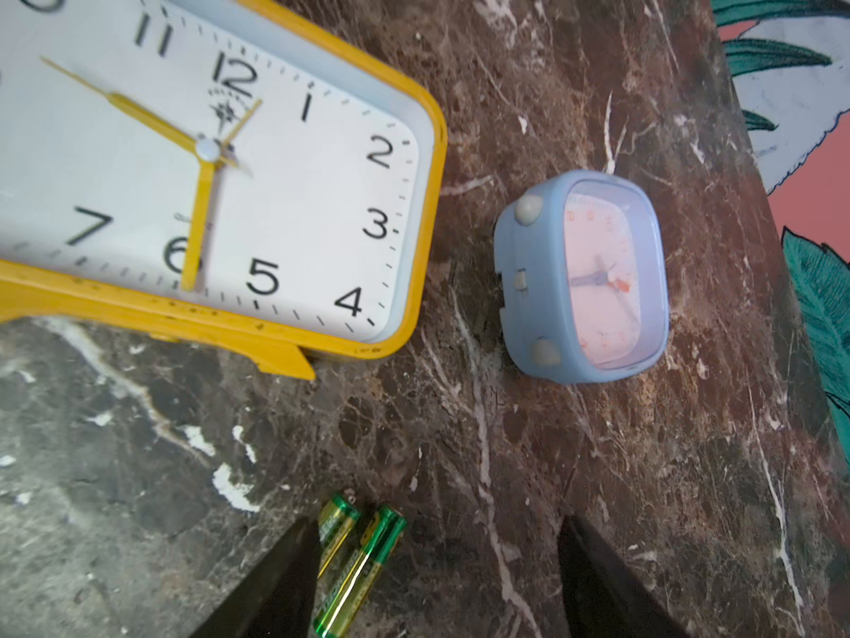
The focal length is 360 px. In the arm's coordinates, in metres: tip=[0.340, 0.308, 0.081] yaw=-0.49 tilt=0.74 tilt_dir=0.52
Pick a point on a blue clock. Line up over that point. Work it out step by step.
Blue clock: pixel (582, 276)
Going straight down, the gripper lands at: (370, 473)
Offset right in the image ≈ 0.083 m
Offset up in the image ≈ 0.082 m
Image right, in the arm's axes = (cos(yaw), sin(yaw)) = (cos(-0.49), sin(-0.49)) = (0.882, -0.471)
Image up, in the arm's axes = (-sin(yaw), cos(yaw)) = (0.471, 0.882)
Move = offset right × image right + offset up × image up = 0.083 × (0.882, -0.471) + 0.082 × (0.471, 0.882) = (0.112, 0.033) m
Goal = tip + move = (0.340, 0.308) + (0.112, 0.033) = (0.452, 0.341) m
Length of the move = √(0.112² + 0.033²) = 0.117 m
Already lined up (within 0.02 m)? 0.117 ≥ 0.02, so no
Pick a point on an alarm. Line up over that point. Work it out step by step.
Alarm: pixel (152, 165)
Going straight down, the gripper lands at: (370, 473)
Offset right in the image ≈ -0.079 m
Offset up in the image ≈ 0.094 m
Image right, in the arm's axes = (cos(yaw), sin(yaw)) = (cos(-0.49), sin(-0.49)) = (0.882, -0.471)
Image up, in the arm's axes = (-sin(yaw), cos(yaw)) = (0.471, 0.882)
Move = offset right × image right + offset up × image up = -0.079 × (0.882, -0.471) + 0.094 × (0.471, 0.882) = (-0.025, 0.120) m
Goal = tip + move = (0.340, 0.308) + (-0.025, 0.120) = (0.315, 0.428) m
Length of the move = √((-0.025)² + 0.120²) = 0.123 m
Already lined up (within 0.02 m)? 0.123 ≥ 0.02, so no
